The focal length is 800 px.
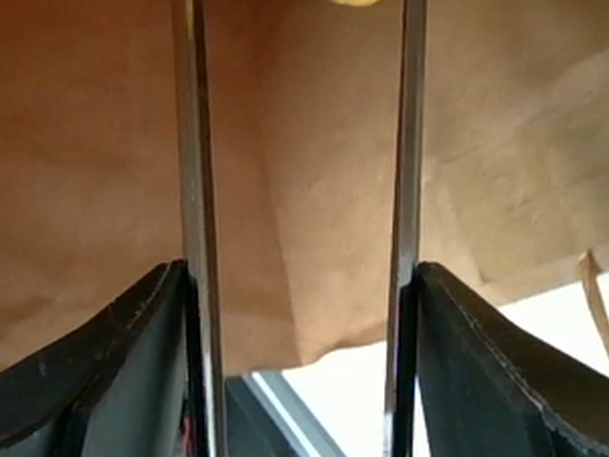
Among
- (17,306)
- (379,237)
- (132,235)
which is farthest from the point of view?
(379,237)

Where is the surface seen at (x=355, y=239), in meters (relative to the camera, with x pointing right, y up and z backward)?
(0.020, -0.004, -0.314)

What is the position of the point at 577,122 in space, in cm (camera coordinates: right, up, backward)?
(8.0, 3.1, -23.0)

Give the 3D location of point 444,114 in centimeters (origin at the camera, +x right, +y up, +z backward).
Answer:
(4.8, 4.0, -27.4)

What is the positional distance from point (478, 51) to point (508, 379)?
0.184 meters

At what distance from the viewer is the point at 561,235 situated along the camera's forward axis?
0.792 ft

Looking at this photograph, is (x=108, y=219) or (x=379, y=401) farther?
(x=379, y=401)

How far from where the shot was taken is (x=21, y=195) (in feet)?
0.857

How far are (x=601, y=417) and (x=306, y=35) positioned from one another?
257 mm

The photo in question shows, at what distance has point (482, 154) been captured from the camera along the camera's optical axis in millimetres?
262

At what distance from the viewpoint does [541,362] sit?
9.6 cm

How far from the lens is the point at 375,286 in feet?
1.011

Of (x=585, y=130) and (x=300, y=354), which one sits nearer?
(x=585, y=130)

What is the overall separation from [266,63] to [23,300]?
0.463 ft

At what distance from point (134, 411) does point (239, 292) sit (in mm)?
216

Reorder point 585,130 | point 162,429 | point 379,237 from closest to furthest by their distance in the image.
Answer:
point 162,429, point 585,130, point 379,237

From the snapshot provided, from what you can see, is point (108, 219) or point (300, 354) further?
point (300, 354)

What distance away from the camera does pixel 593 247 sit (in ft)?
0.762

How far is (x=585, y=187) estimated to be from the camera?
23.1 centimetres

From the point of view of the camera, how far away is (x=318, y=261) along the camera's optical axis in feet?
1.063

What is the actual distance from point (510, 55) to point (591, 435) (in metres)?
0.191

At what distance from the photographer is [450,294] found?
123mm

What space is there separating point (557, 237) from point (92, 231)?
151 millimetres
